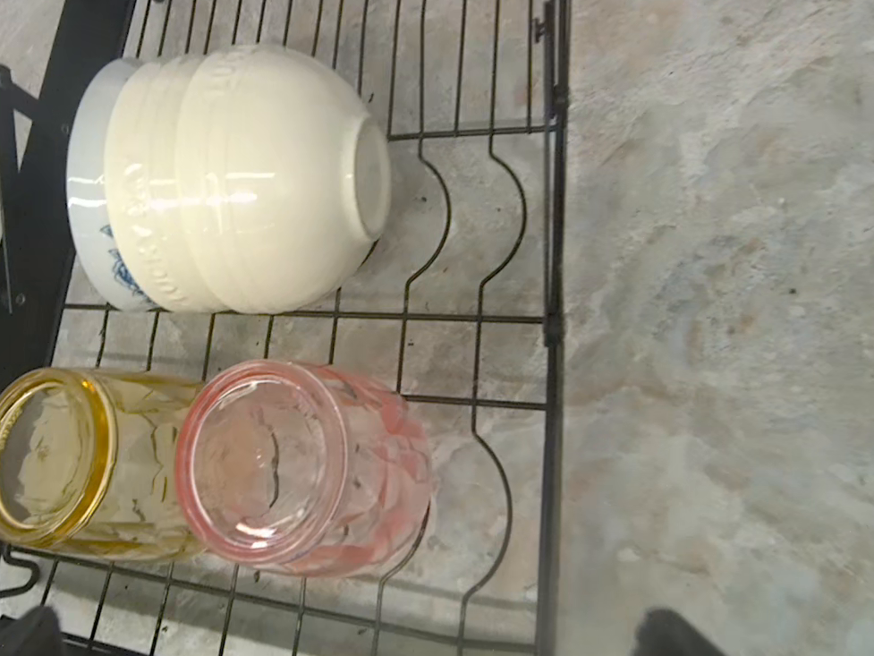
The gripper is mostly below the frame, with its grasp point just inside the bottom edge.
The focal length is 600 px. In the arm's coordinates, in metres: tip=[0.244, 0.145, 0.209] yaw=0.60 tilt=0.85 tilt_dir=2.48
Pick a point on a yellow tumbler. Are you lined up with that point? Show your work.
Yellow tumbler: at (57, 453)
Spot straight below the gripper: (485, 559)
Error right in the picture ≈ -0.142 m
Error up in the picture ≈ 0.040 m
Picture right, in the arm's axes = (cos(yaw), sin(yaw)) = (cos(0.60), sin(0.60)) = (0.825, 0.565)
Picture up, in the arm's axes = (-sin(yaw), cos(yaw)) = (-0.565, 0.825)
Move = error right * picture right + error up * picture up = -0.142 * (0.825, 0.565) + 0.040 * (-0.565, 0.825) = (-0.140, -0.047) m
Target = tip + move = (0.244, 0.145) + (-0.140, -0.047) = (0.104, 0.098) m
Length of the move = sqrt((-0.140)^2 + (-0.047)^2) = 0.148 m
Lined up (within 0.02 m)? 0.148 >= 0.02, so no
